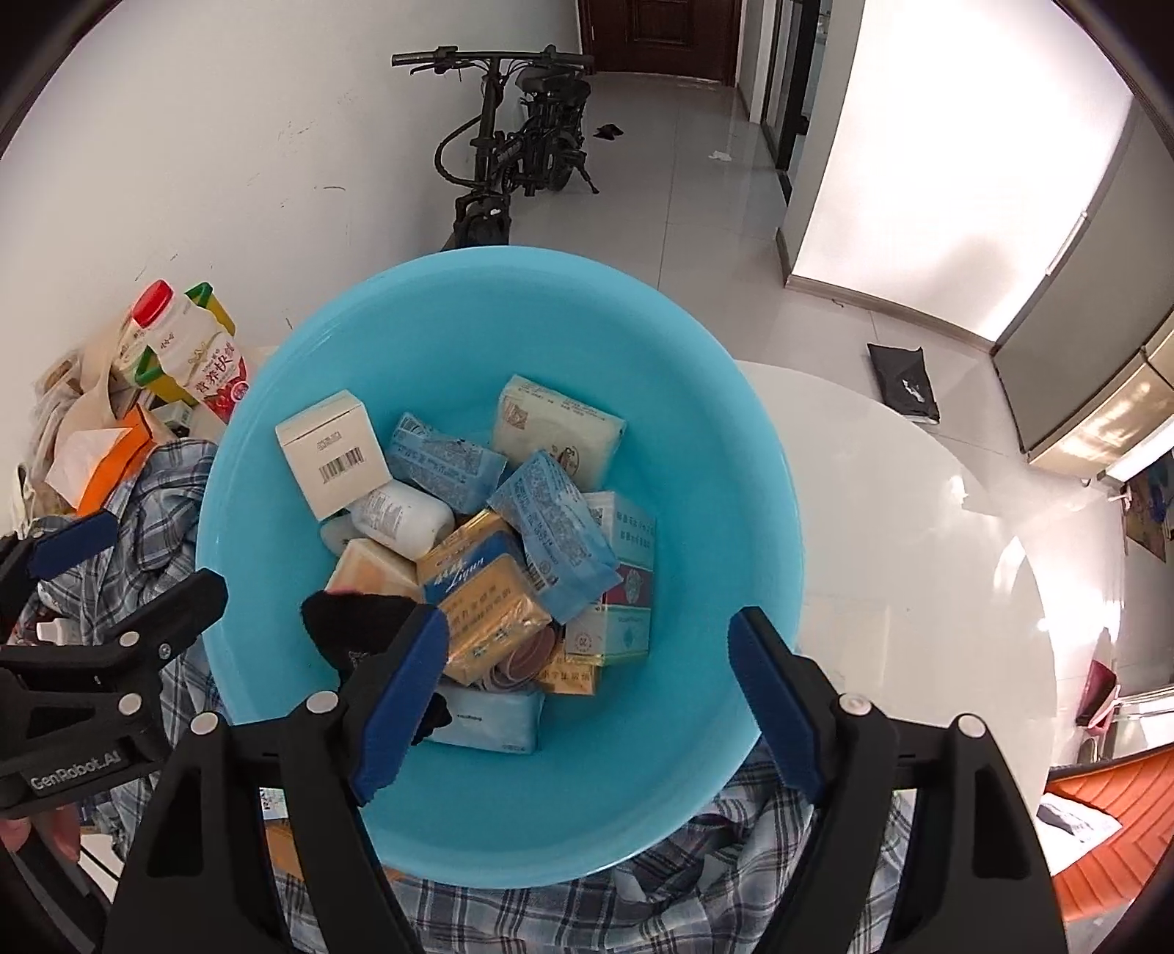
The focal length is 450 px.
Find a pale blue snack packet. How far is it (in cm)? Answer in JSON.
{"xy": [572, 564], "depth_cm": 20.1}
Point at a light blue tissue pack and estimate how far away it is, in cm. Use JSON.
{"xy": [486, 720], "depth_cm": 22.5}
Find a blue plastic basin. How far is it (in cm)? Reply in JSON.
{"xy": [430, 339], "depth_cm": 23.3}
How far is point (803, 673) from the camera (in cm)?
8.0
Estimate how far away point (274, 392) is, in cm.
20.8
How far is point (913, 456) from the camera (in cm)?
31.7
